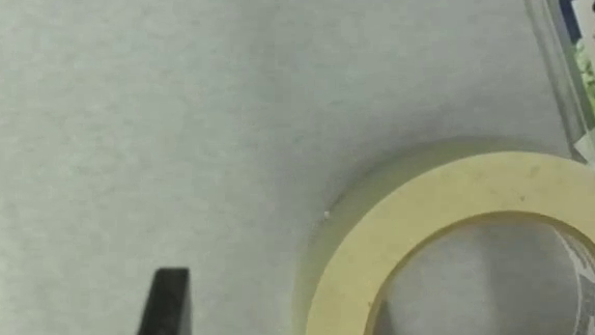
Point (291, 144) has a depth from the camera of 23 cm.
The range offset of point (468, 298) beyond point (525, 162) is 4 cm.
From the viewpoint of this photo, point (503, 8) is 23 cm away.
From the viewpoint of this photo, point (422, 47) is 23 cm away.
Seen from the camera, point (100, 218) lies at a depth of 23 cm.
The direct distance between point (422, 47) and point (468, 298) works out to 8 cm.
